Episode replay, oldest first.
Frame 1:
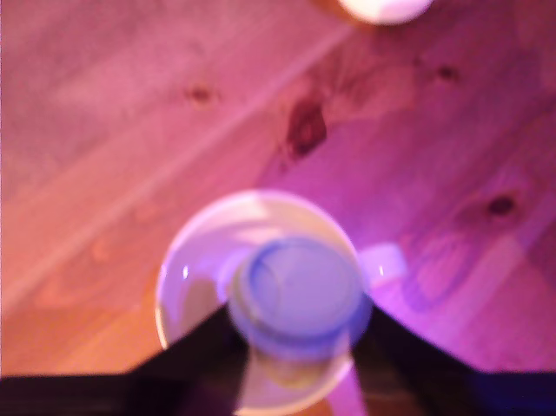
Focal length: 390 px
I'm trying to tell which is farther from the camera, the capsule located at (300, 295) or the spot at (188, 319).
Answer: the spot at (188, 319)
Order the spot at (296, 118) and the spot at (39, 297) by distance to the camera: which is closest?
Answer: the spot at (39, 297)
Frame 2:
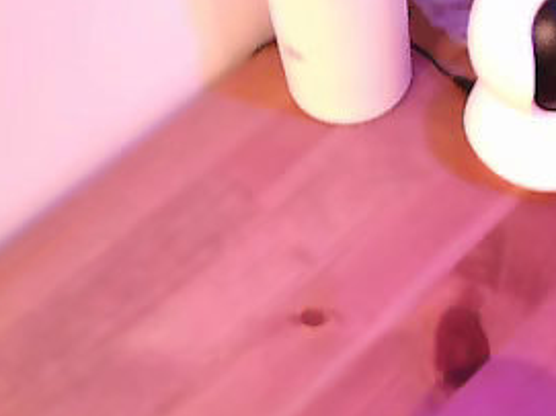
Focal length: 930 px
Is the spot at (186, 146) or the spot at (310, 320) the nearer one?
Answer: the spot at (310, 320)
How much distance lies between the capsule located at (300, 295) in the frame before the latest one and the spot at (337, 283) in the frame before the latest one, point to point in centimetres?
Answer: 0.8cm
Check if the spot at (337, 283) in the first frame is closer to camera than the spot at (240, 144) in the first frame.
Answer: yes
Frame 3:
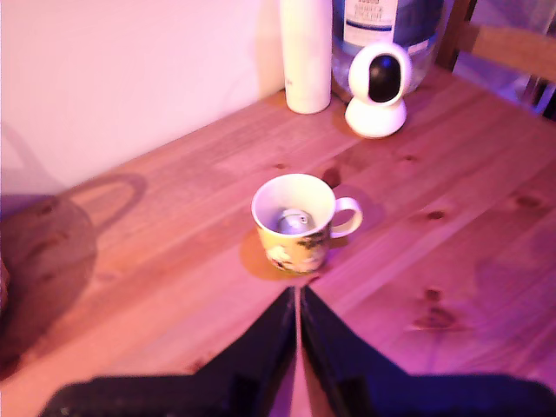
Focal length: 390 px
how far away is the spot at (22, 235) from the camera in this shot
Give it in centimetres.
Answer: 48.3cm
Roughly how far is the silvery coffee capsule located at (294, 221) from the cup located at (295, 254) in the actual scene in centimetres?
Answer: 5.2cm
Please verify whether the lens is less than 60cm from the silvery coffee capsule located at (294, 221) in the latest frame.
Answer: yes
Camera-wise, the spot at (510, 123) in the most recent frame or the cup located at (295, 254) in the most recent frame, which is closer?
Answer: the cup located at (295, 254) in the most recent frame
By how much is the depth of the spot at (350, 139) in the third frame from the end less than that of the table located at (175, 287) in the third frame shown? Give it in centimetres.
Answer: 16.1cm
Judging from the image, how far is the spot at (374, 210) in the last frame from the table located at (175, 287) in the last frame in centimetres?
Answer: 24.1cm
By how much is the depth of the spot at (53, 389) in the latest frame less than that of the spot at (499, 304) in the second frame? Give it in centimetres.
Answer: 7.0cm
